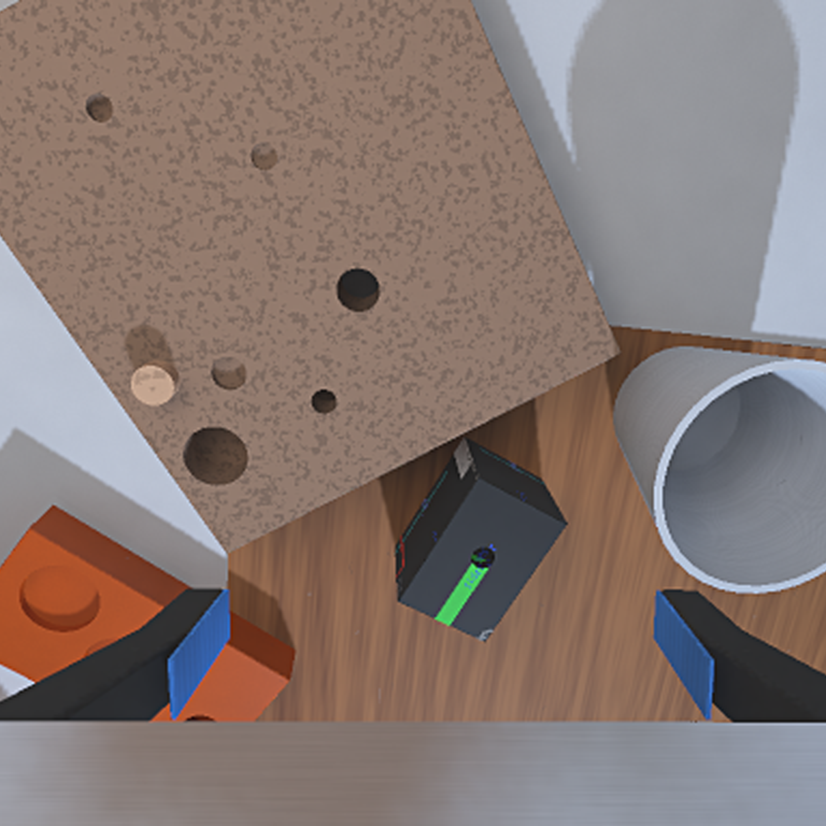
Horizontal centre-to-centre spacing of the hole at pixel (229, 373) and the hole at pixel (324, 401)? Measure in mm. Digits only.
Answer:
35
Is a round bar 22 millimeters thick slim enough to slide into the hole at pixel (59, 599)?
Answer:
Yes
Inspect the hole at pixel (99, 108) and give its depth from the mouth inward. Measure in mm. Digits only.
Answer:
5
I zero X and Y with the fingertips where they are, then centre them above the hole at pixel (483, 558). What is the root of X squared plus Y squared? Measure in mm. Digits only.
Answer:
45
